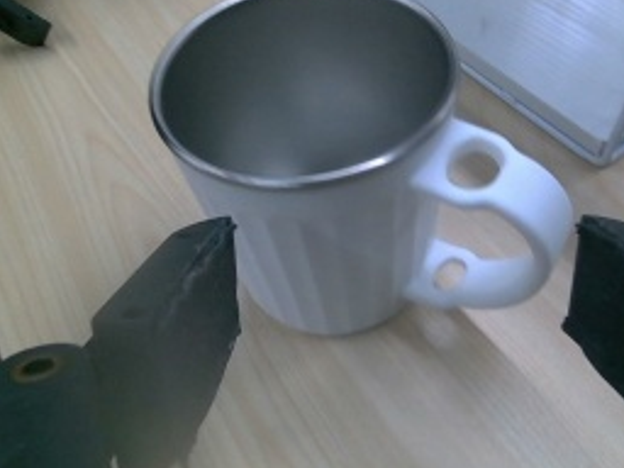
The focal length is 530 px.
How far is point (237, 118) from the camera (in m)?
0.180
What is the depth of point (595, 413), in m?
0.185
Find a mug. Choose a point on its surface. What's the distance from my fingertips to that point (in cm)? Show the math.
Where the fingertips would meet: pixel (399, 249), depth ~ 11.2 cm
Mug: pixel (313, 132), depth ~ 19.6 cm
Ahead = object depth - fingertip depth = 19.6 - 11.2 = 8.4 cm
Right of the fingertips ~ -2.5 cm
Down from the fingertips ~ -3.8 cm
Total distance = sqrt(ahead**2 + right**2 + down**2) = sqrt(8.4**2 + (-2.5)**2 + (-3.8)**2) = 9.6 cm
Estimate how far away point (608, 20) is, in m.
0.282
